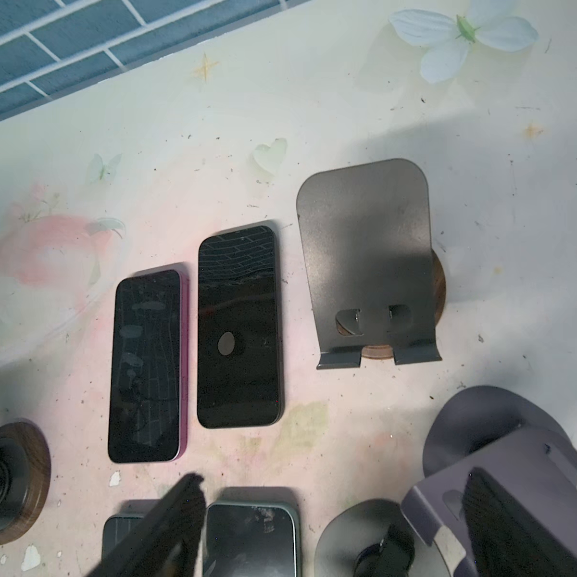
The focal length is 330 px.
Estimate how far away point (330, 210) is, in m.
0.172
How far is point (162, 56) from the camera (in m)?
0.364
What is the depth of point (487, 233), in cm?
23.2
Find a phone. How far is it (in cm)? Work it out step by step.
Pixel: (239, 381)
Edges: (233, 231), (240, 426)
Span in the image = sqrt((240 - 233)^2 + (426 - 231)^2) = 195 px
Physical span: about 14.7 cm
Depth = focal length * physical span / span in the image = 330 * 14.7 / 195 = 24.9 cm
